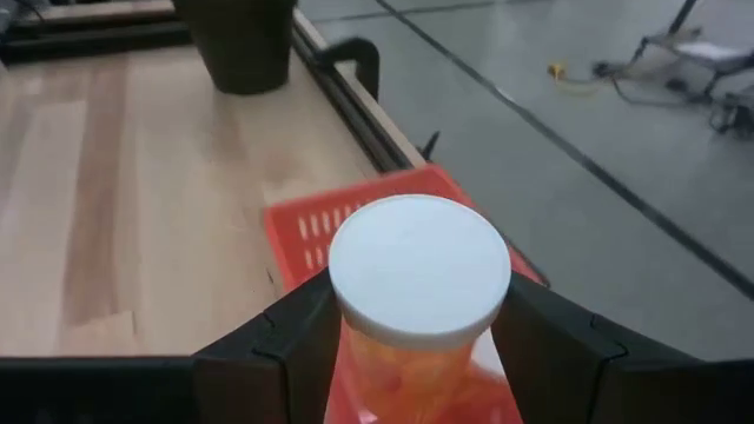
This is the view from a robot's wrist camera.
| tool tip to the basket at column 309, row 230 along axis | 112 millimeters |
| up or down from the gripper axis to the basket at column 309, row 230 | down |
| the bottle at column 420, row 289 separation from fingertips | 20 millimeters |
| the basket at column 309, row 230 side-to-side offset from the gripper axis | left 51 millimeters |
